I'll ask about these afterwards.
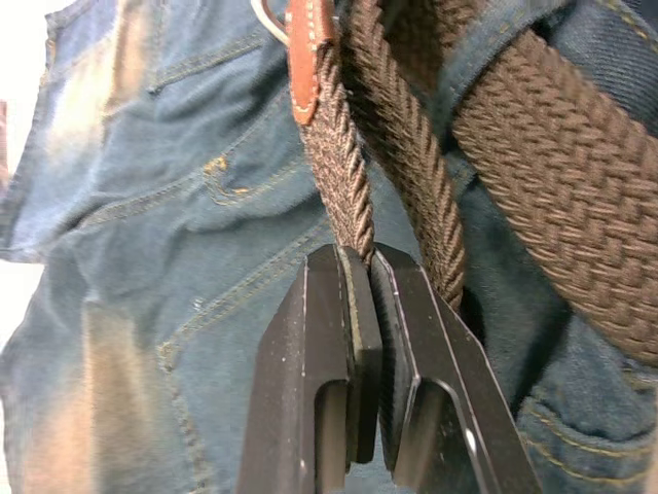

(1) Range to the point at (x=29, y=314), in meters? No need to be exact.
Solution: about 0.32 metres
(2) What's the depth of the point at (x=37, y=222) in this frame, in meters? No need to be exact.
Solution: about 0.36 metres
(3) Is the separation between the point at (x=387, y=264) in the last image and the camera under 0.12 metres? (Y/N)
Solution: Y
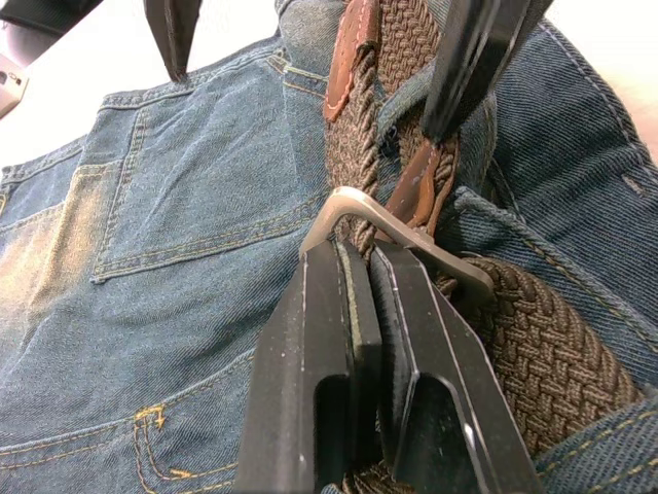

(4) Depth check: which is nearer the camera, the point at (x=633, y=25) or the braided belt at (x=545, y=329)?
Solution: the braided belt at (x=545, y=329)
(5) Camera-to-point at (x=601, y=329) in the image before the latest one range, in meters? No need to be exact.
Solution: about 0.09 metres
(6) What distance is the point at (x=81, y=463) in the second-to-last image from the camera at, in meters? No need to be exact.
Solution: about 0.26 metres
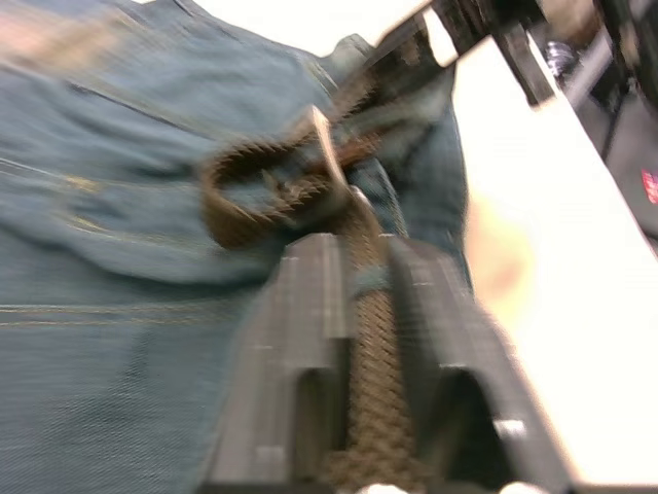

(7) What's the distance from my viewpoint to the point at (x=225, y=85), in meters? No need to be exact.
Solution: about 0.35 metres
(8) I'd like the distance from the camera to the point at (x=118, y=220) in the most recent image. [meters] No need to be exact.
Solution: about 0.21 metres
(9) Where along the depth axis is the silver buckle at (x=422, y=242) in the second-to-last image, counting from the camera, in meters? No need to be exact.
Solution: about 0.09 metres
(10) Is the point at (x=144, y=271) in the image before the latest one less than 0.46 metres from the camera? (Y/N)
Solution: Y
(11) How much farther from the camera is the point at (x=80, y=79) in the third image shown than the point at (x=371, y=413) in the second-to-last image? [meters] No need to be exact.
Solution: 0.25 metres
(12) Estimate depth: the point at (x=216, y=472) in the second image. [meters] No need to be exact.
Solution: about 0.15 metres
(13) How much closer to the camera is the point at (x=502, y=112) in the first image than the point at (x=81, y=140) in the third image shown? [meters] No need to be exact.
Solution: 0.15 metres
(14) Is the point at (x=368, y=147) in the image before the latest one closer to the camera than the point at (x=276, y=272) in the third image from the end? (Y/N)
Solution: Y
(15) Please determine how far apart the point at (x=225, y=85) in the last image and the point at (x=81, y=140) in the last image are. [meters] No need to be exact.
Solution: about 0.13 metres
